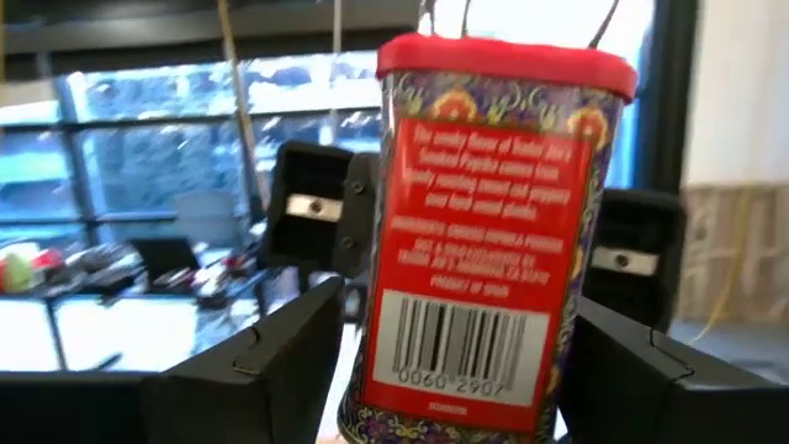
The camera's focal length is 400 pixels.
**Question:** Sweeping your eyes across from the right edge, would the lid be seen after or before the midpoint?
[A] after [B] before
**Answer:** B

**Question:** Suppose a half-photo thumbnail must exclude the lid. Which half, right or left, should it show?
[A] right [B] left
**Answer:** B

